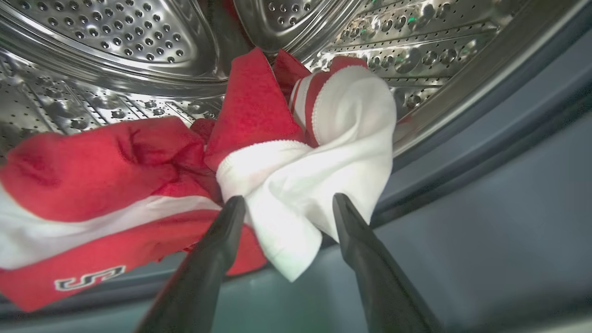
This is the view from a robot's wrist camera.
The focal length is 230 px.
Work out how far the steel drum at column 116, row 41 is from the camera's viewpoint.
Depth: 11.3 inches.
Compute the depth of the spot at pixel column 106, row 12 in camera coordinates.
10.4 inches.
please estimate depth for the spot at pixel column 160, row 64
Somewhere near 12.7 inches.
Between the spot at pixel column 160, row 64 and the steel drum at column 116, row 41, what's the distance?
2.2 inches or so.
I want to know how far the spot at pixel column 204, row 82 is from the camera.
Approximately 13.7 inches.
